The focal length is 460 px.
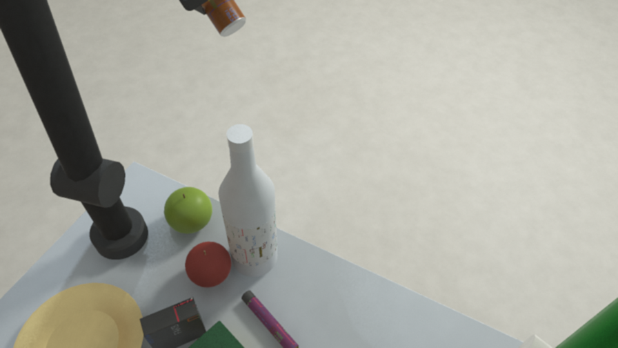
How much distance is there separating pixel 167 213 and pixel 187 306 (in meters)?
0.181

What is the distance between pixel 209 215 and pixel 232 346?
222mm

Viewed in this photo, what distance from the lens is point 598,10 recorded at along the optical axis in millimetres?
2357

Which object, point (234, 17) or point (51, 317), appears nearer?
point (51, 317)

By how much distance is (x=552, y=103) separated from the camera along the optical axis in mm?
1919

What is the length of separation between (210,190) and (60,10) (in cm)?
134.0

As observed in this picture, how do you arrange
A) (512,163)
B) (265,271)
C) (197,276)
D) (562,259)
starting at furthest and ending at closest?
(512,163) > (562,259) > (265,271) > (197,276)

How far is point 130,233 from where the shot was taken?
2.456 ft

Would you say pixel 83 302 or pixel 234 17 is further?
pixel 234 17

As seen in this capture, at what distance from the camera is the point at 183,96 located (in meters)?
1.867

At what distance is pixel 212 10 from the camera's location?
952 millimetres

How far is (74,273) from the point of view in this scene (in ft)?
2.431

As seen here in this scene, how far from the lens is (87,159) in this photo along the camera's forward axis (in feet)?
1.976

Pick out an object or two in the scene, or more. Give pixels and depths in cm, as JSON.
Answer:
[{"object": "bottle", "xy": [248, 207], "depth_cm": 59.5}, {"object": "box", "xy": [173, 325], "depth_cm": 61.5}]

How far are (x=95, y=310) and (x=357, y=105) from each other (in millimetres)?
1367

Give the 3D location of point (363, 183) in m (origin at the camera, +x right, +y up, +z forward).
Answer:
(0.194, -0.033, 1.629)

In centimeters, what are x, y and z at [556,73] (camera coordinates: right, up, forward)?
(109.8, 44.4, 203.8)

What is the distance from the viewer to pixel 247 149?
53.6cm
